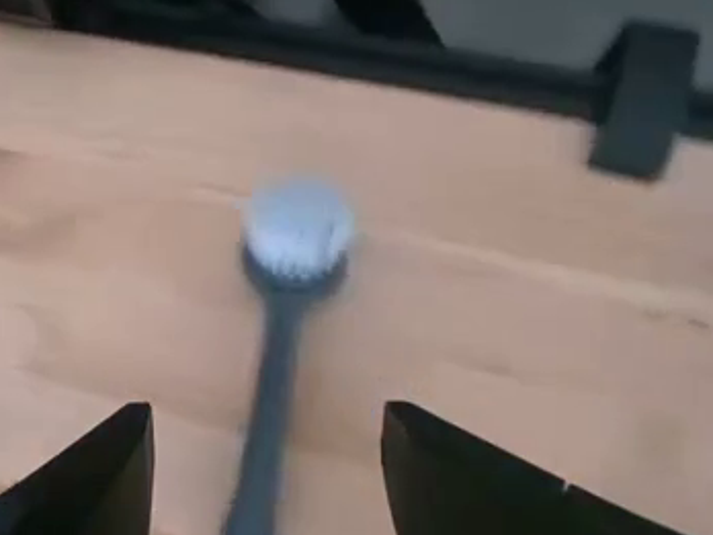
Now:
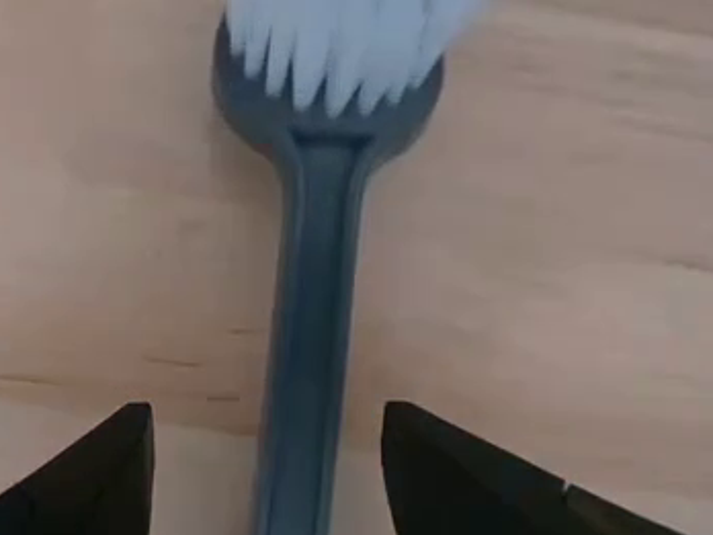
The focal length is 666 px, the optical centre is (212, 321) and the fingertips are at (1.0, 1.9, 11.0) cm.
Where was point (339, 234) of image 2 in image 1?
[289, 334]
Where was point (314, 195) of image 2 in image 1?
[278, 314]
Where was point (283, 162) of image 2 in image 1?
[267, 298]
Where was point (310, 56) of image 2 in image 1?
[274, 249]
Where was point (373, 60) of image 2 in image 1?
[301, 253]
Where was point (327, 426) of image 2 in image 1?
[285, 425]
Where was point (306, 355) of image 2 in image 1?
[279, 387]
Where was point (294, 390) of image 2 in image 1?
[264, 406]
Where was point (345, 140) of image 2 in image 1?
[295, 290]
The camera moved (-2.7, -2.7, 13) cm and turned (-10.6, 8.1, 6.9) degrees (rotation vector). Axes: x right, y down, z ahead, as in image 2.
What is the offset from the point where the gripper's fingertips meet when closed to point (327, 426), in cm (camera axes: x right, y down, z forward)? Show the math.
In image 1: (285, 425)
Lens distortion: small
With the camera's turn undone = (285, 425) rotated by (10.6, -8.1, -6.9) degrees = (195, 297)
Disparity in x = 195 - 327 = -132 px
Pixels from centre = 195 - 212 = -17 px
Depth = (focal length · move right - pixels from centre · move ahead) / disparity = (666 · (-2.7) - (-17) · 13) / (-132) = (-1798.2 - (-221)) / (-132) = -1577.2 / (-132) = 11.9 cm
Right of the camera = (x - centre x) · depth / focal length = (327 - 212) · 11.9 / 666 = 2.1 cm
Down from the camera = (y - centre y) · depth / focal length = (426 - 321) · 11.9 / 666 = 1.9 cm
Offset = (right, down, depth) - fingertips = (2.1, 1.9, 11.9) - (1.0, 1.9, 11.0) = (1.1, 0.0, 0.9) cm
If I closed now, would that point be between the fingertips? maybe
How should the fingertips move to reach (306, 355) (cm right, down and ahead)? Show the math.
In image 1: (279, 387)
Lens distortion: small
With the camera's turn undone = (279, 387) rotated by (10.6, -8.1, -6.9) degrees = (185, 261)
Disparity in x = 185 - 306 = -121 px
Pixels from centre = 185 - 212 = -27 px
Depth = (focal length · move right - pixels from centre · move ahead) / disparity = (666 · (-2.7) - (-27) · 13) / (-121) = (-1798.2 - (-351)) / (-121) = -1447.2 / (-121) = 12.0 cm
Right of the camera = (x - centre x) · depth / focal length = (306 - 212) · 12.0 / 666 = 1.7 cm
Down from the camera = (y - centre y) · depth / focal length = (355 - 321) · 12.0 / 666 = 0.6 cm
Offset = (right, down, depth) - fingertips = (1.7, 0.6, 12.0) - (1.0, 1.9, 11.0) = (0.7, -1.3, 1.0) cm
If I closed now, would that point be between the fingertips? maybe
